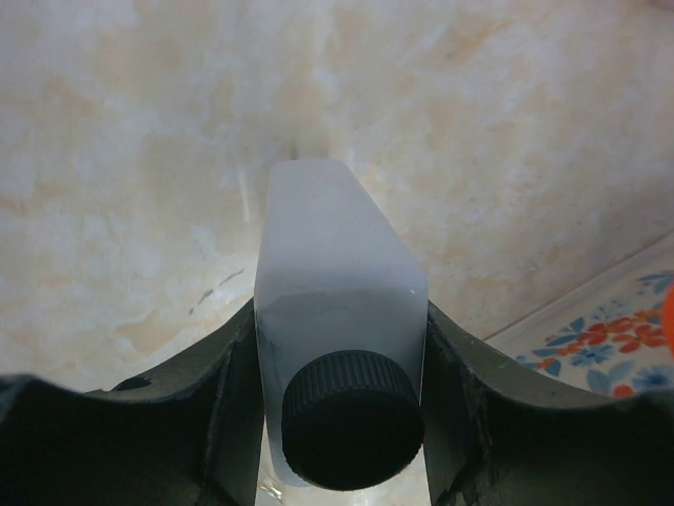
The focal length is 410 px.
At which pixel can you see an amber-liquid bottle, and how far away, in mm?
Can't see any amber-liquid bottle
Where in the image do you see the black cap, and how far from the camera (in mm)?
(353,416), 98 millimeters
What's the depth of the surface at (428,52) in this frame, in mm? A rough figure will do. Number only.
297
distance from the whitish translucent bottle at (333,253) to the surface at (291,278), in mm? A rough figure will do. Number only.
15
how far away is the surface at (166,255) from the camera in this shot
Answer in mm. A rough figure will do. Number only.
276
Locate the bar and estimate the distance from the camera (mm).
Not in the image
